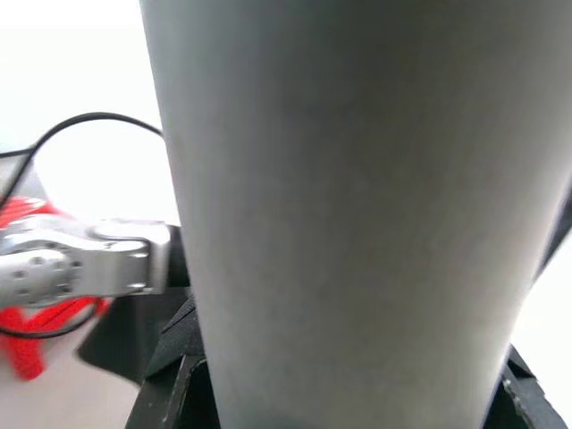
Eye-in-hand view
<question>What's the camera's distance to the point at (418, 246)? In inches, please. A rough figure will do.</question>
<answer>About 2 inches.</answer>
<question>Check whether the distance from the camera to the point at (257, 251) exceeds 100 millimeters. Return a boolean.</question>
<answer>False</answer>
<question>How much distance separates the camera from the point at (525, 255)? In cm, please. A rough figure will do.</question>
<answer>About 5 centimeters.</answer>
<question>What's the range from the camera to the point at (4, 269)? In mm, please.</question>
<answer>About 209 millimeters.</answer>
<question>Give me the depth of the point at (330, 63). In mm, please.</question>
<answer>About 39 millimeters.</answer>
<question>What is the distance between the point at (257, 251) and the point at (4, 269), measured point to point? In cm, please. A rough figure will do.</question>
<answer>About 23 centimeters.</answer>
